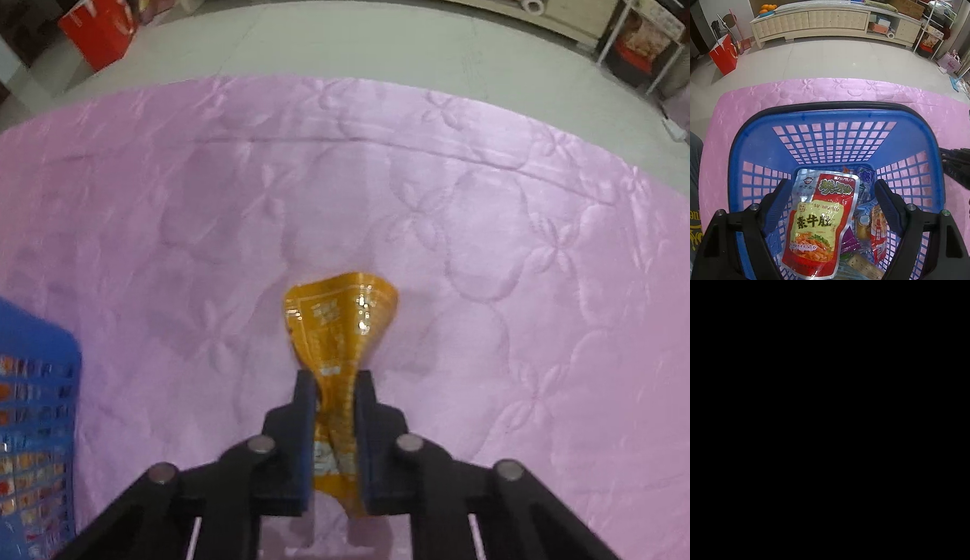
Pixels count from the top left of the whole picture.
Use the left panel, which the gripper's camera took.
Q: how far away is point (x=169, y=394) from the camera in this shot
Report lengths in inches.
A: Depth: 4.3 inches.
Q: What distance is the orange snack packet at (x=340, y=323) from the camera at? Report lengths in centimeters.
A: 11.0 centimeters.
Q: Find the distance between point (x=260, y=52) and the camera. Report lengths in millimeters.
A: 709 millimeters from the camera.
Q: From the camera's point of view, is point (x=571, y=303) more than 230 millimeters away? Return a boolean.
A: False
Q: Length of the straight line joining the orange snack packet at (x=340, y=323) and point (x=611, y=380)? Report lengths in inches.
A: approx 4.7 inches
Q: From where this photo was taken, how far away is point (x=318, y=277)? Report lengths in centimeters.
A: I'd say 12.0 centimeters.
